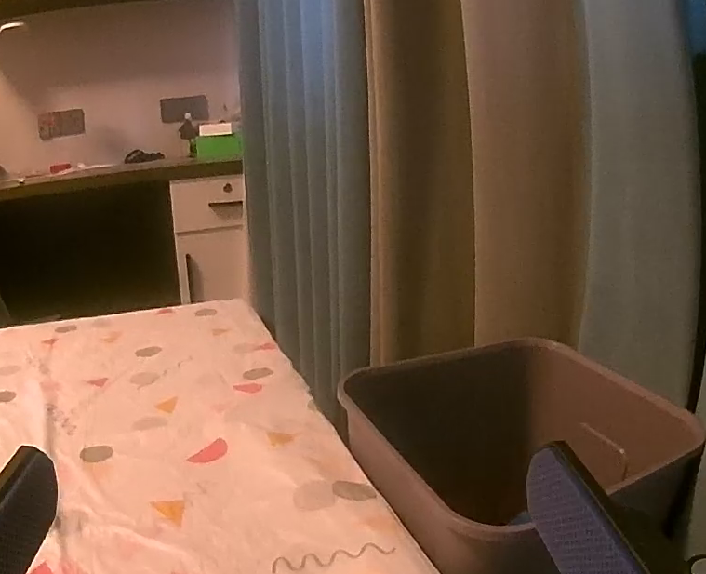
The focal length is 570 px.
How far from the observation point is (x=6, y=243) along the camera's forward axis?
5.271ft

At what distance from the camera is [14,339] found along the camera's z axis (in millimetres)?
676

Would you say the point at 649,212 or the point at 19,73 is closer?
the point at 649,212

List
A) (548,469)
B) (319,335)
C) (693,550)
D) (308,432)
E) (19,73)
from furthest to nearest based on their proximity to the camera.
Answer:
(19,73)
(319,335)
(308,432)
(693,550)
(548,469)

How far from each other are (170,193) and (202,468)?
1.224 m

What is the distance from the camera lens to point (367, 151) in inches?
28.18

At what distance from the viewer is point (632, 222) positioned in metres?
0.427

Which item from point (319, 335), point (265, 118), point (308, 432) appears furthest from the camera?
point (265, 118)

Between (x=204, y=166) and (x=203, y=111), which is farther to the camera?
(x=203, y=111)

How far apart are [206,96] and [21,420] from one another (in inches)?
69.55

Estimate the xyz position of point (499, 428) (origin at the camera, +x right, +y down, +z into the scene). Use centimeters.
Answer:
(14.8, 13.8, 54.8)

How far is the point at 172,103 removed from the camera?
77.49 inches

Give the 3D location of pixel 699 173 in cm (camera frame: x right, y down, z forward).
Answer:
(25.6, -8.3, 36.1)

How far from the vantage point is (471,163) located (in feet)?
2.023

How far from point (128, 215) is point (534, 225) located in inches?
57.00

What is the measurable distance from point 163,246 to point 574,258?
1.328 meters

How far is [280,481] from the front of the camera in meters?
0.396

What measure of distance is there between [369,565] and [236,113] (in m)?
1.967

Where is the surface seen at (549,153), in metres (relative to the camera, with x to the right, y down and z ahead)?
(0.183, -0.123, 0.502)

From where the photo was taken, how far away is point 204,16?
6.295ft

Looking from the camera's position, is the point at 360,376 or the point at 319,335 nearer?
the point at 360,376

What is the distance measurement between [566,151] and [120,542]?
48.2 cm

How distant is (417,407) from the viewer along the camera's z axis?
0.504 meters
